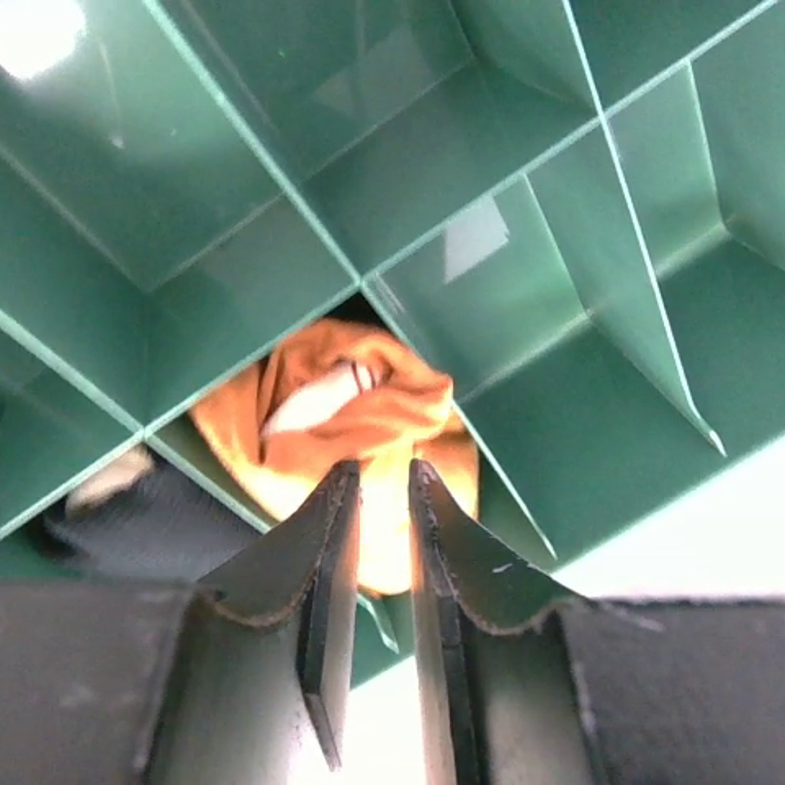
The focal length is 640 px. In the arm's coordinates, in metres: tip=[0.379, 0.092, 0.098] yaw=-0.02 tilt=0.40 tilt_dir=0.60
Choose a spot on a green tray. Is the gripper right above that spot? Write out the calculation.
Green tray: pixel (607, 205)
Going straight down, the gripper lands at: (370, 451)
Gap right in the picture ≈ 0.070 m
Gap up in the picture ≈ 0.045 m
Picture right, in the arm's axes = (cos(yaw), sin(yaw)) = (cos(-0.02), sin(-0.02)) = (1.000, -0.020)
Picture up, in the arm's axes = (-sin(yaw), cos(yaw)) = (0.020, 1.000)
Move = gap right × picture right + gap up × picture up = 0.070 × (1.000, -0.020) + 0.045 × (0.020, 1.000) = (0.071, 0.044) m
New position = tip + move = (0.379, 0.092) + (0.071, 0.044) = (0.450, 0.136) m
Length of the move = √(0.071² + 0.044²) = 0.084 m
Lined up (within 0.02 m)? 0.084 ≥ 0.02, so no
